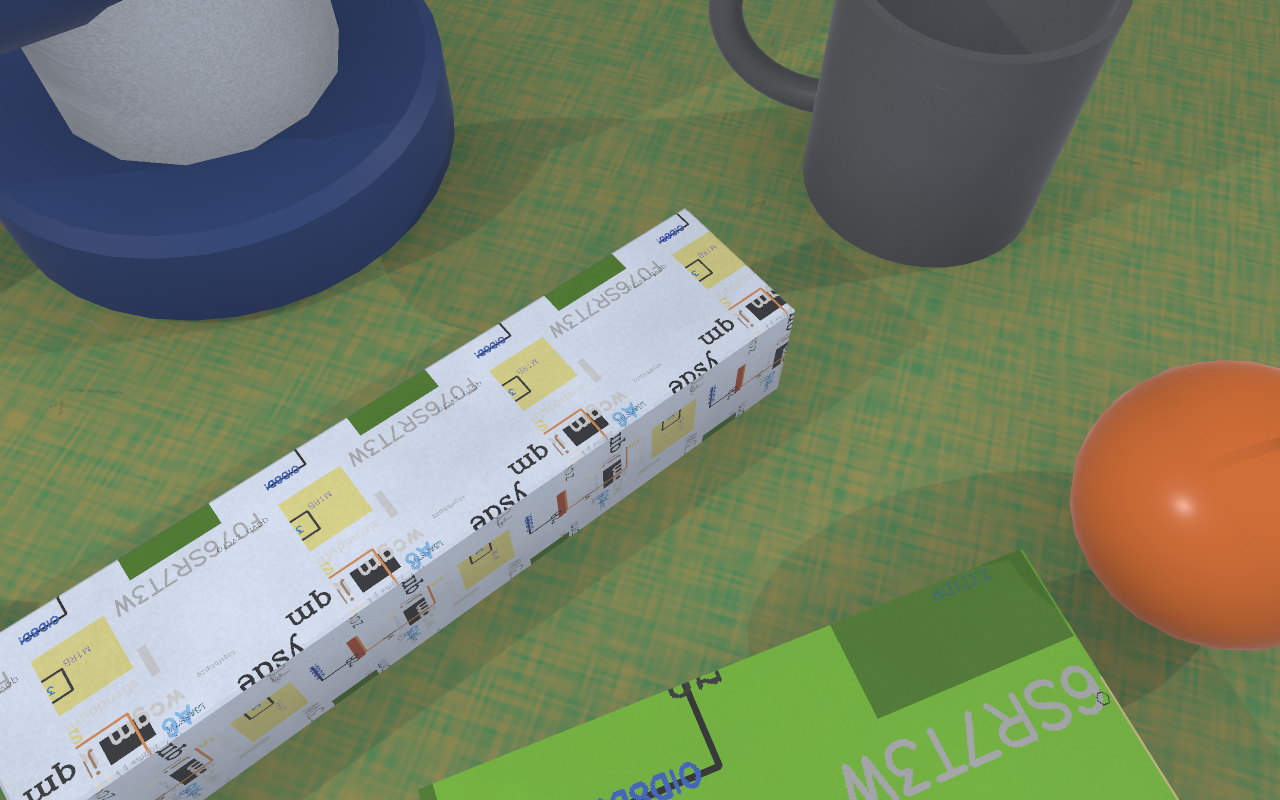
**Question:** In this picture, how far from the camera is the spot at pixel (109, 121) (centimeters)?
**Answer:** 27.2 cm.

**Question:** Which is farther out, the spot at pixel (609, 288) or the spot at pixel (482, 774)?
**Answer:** The spot at pixel (609, 288).

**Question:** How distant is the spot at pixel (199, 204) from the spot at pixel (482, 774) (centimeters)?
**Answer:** 16.3 cm.

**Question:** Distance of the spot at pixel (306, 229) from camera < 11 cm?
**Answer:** Nope.

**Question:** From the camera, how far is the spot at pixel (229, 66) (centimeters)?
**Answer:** 26.4 cm.

